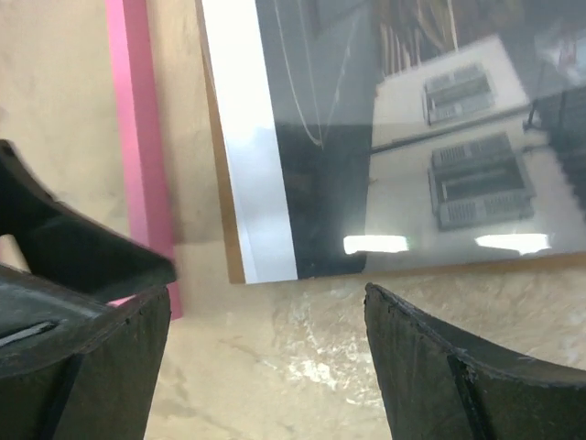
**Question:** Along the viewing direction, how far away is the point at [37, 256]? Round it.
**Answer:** 20 cm

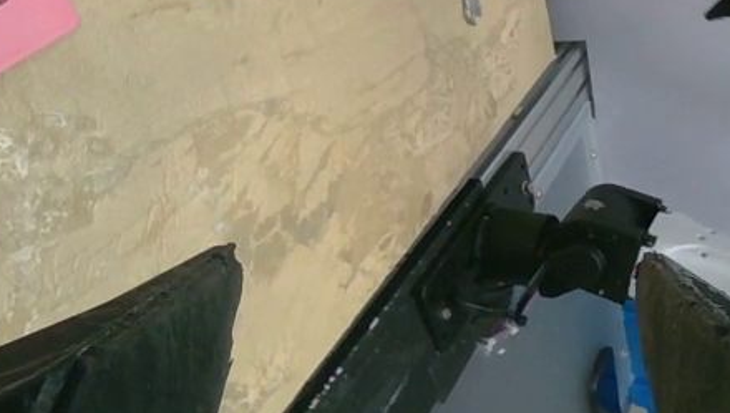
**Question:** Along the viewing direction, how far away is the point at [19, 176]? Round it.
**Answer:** 30 cm

